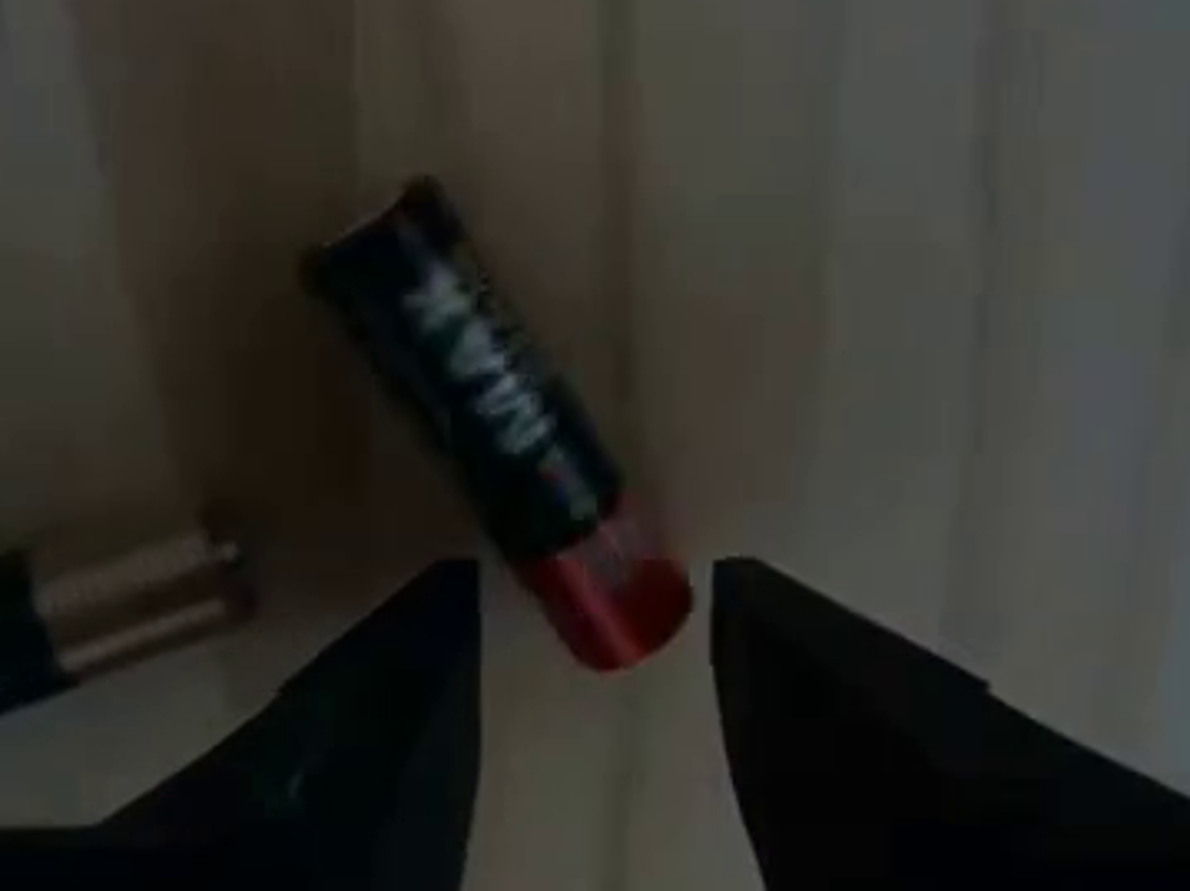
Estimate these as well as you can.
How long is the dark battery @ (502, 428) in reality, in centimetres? 4.8 cm.
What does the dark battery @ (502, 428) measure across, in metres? 0.013 m.
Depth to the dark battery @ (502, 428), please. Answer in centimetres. 9.5 cm.
